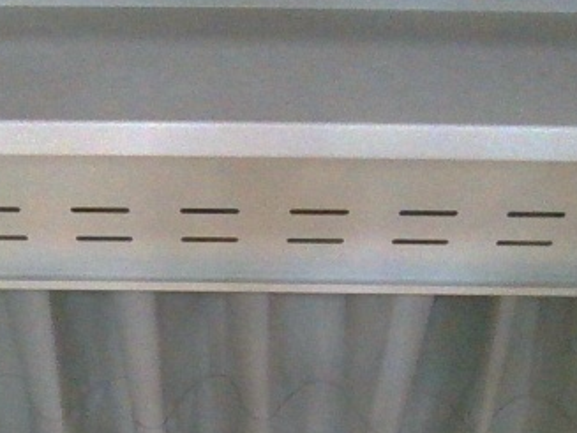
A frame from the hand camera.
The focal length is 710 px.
**Question:** Find the depth of the surface at x=313, y=273. Give it in centimetres. Number only.
**Answer:** 59.1

**Question:** camera to the surface at x=78, y=377 distance pls
Give it in centimetres. Number only.
**Answer:** 71.5

**Question:** Let me check the distance from the surface at x=452, y=315 to the surface at x=140, y=393. Give it in centimetres. Number only.
**Answer:** 32.9

**Question:** Are the camera and the surface at x=69, y=209 separated by more than 100 centimetres? Return a boolean.
**Answer:** False

**Question:** Let me know the depth of the surface at x=452, y=315. Give it in centimetres. Number only.
**Answer:** 74.0

**Question:** camera distance: the surface at x=341, y=16 less than the surface at x=140, y=393? Return a boolean.
**Answer:** True

**Question:** From where this photo was taken, how far away is the surface at x=528, y=301? Give it in centimetres. Number only.
**Answer:** 73.1

**Question:** Any idea how far the surface at x=78, y=377 is from the surface at x=341, y=16? Give it in centimetres. Number only.
**Answer:** 43.7

